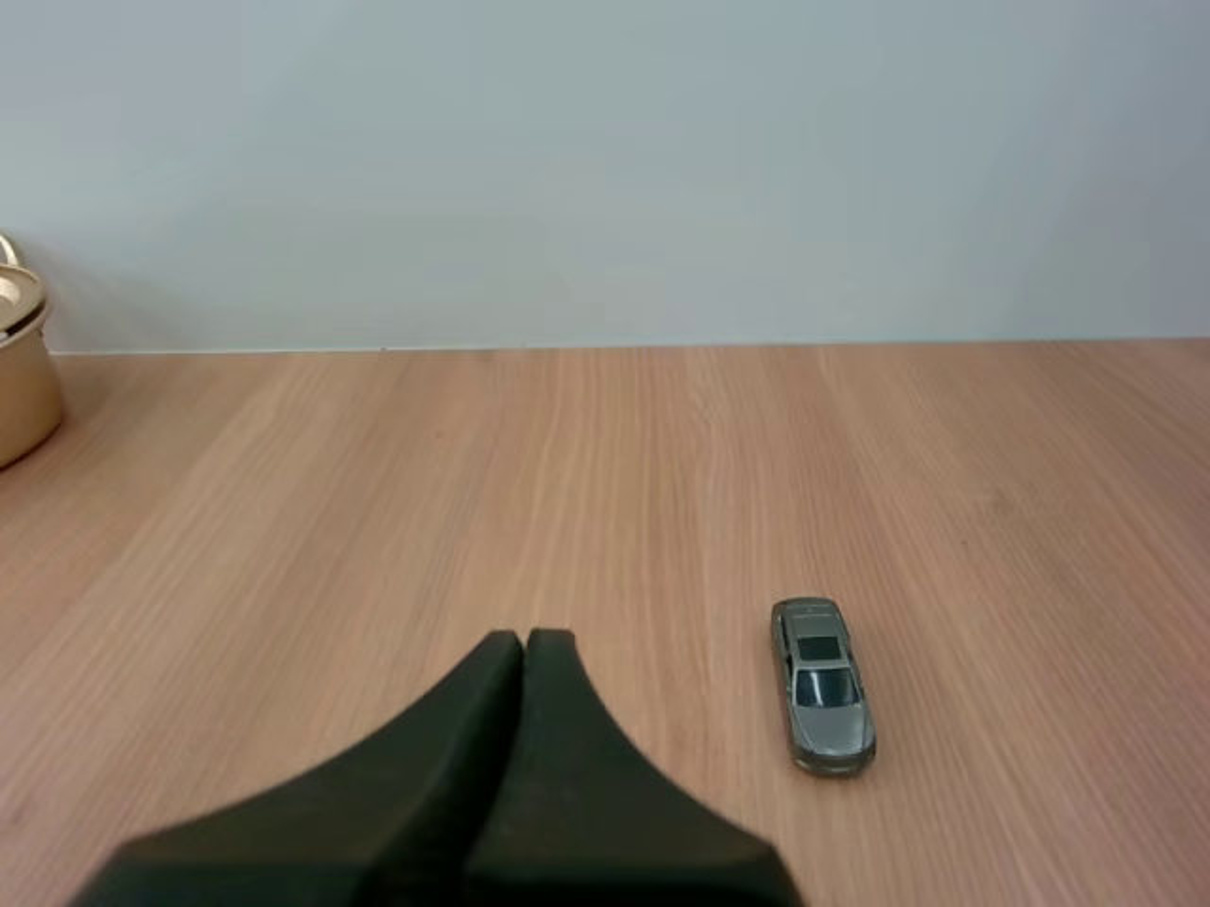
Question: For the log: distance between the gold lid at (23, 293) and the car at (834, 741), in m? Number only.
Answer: 0.474

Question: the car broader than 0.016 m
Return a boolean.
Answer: True

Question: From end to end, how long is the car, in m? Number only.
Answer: 0.063

